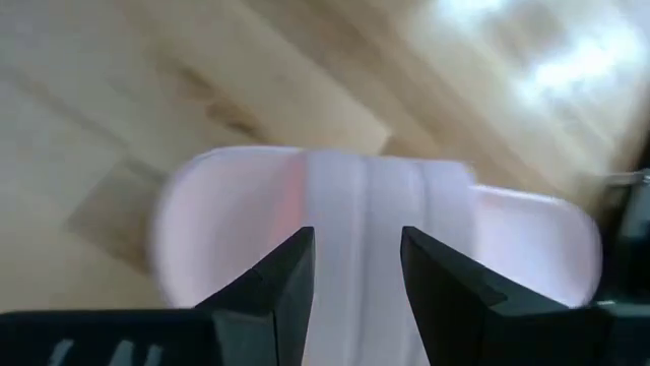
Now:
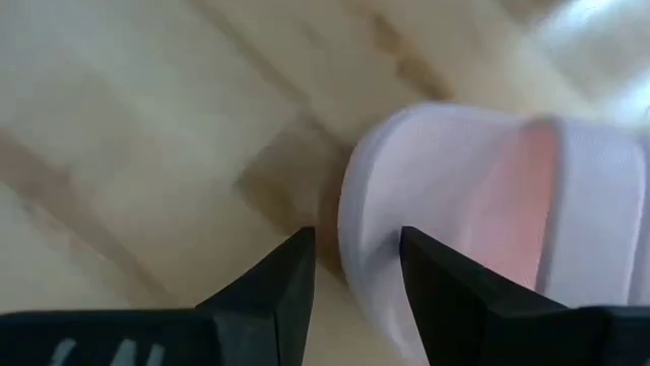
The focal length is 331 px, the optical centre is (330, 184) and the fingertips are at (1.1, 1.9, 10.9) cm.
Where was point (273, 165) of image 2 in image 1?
[104, 205]
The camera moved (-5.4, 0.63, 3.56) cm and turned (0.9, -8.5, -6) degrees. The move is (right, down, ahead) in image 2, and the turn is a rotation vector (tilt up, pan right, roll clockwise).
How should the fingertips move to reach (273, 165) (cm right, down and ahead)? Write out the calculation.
Match in image 1: (104, 205)
Lens distortion: small
Without the rotation = (104, 205) rotated by (-0.9, 8.5, 6) degrees = (169, 189)
Disparity in x = 169 - 273 = -104 px
Pixels from centre = 169 - 330 = -161 px
Depth = (focal length · move right - pixels from centre · move ahead) / disparity = (331 · (-5.4) - (-161) · 3.56) / (-104) = (-1787.4 - (-573.16)) / (-104) = -1214.24 / (-104) = 11.7 cm
Right of the camera = (x - centre x) · depth / focal length = (273 - 330) · 11.7 / 331 = -2.0 cm
Down from the camera = (y - centre y) · depth / focal length = (165 - 184) · 11.7 / 331 = -0.7 cm
Offset = (right, down, depth) - fingertips = (-2.0, -0.7, 11.7) - (1.1, 1.9, 10.9) = (-3.1, -2.6, 0.8) cm
Is that point where the fingertips would close? no
